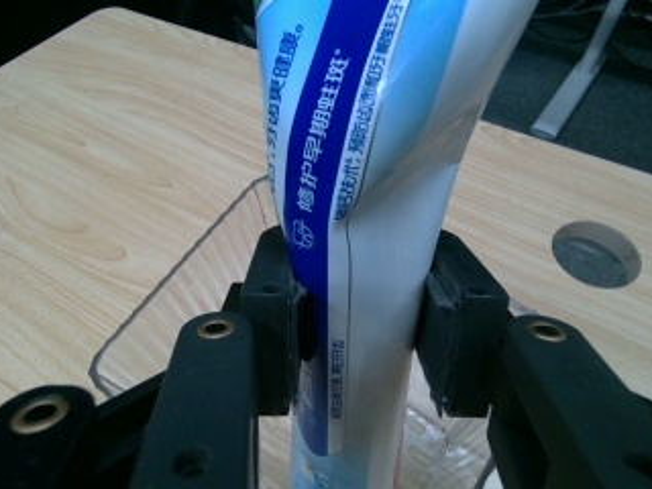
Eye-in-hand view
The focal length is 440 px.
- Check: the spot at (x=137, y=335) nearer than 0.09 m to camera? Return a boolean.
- false
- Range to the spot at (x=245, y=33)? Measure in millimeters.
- 1482 mm
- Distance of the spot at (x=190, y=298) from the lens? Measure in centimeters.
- 15.8 cm
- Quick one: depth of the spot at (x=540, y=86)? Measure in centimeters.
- 138.5 cm
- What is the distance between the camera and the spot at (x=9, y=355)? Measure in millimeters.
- 252 mm
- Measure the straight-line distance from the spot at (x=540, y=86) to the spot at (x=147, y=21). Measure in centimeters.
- 128.0 cm
